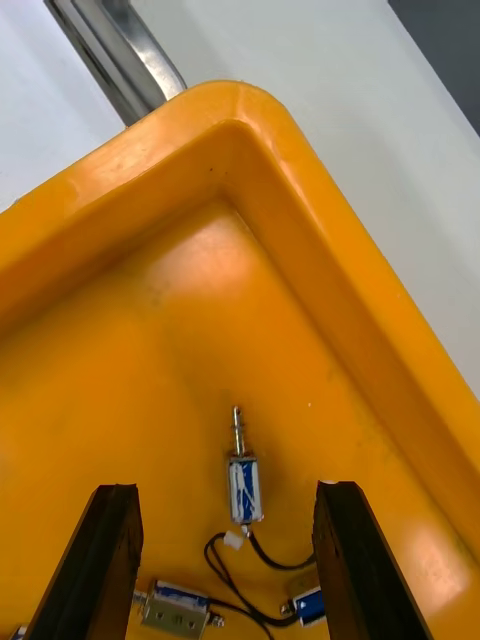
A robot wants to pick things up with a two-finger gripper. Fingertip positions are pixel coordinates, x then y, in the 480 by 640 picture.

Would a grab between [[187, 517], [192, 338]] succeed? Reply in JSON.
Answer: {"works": false, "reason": "misses"}

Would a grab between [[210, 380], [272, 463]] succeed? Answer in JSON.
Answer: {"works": false, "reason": "slips"}

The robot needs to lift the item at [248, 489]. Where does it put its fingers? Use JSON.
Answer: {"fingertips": [[202, 464], [276, 455]]}

